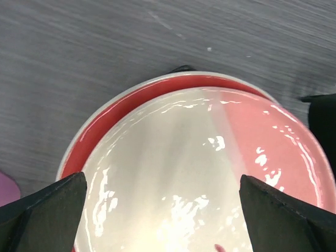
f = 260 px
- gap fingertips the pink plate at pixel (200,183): 2.5 inches
